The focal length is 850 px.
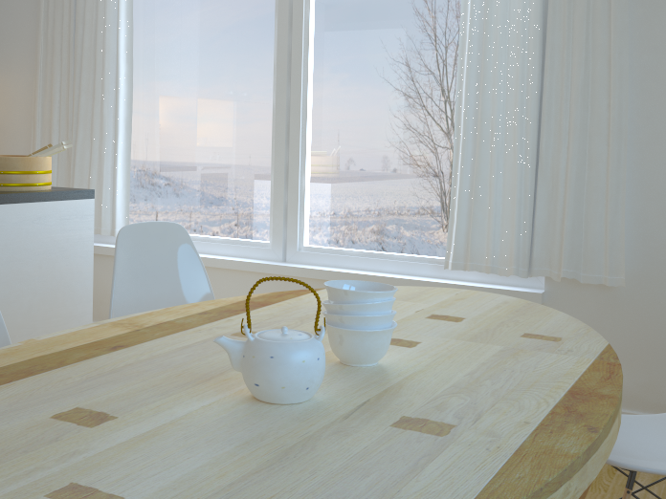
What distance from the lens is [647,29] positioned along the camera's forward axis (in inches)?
138

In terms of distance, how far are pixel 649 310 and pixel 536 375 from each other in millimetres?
2116

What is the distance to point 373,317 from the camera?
1683 mm

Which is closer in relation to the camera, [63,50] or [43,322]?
[43,322]

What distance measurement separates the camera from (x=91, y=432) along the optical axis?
4.24 feet

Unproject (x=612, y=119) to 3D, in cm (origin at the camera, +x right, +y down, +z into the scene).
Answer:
(116, -54, 352)

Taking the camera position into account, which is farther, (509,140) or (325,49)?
(325,49)

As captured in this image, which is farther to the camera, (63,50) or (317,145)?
(63,50)

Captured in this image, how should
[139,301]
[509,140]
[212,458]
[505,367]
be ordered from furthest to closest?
1. [509,140]
2. [139,301]
3. [505,367]
4. [212,458]

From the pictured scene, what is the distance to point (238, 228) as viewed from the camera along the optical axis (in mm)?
4615

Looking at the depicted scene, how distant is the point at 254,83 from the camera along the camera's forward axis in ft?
14.7

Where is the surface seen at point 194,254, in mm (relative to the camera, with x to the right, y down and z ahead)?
(-466, 17, 2851)

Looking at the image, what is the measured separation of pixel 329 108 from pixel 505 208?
110 centimetres

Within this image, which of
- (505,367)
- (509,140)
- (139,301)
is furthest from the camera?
(509,140)

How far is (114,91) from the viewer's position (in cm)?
475

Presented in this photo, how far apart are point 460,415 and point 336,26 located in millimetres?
3128

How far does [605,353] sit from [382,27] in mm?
2596

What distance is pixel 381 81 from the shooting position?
4153 mm

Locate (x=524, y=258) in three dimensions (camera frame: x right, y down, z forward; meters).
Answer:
(0.82, 0.04, 3.70)

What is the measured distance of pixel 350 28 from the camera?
4198 millimetres

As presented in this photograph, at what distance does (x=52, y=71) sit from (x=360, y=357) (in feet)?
12.7

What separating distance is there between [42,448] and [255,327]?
0.87 m

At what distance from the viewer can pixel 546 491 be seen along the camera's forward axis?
46.4 inches
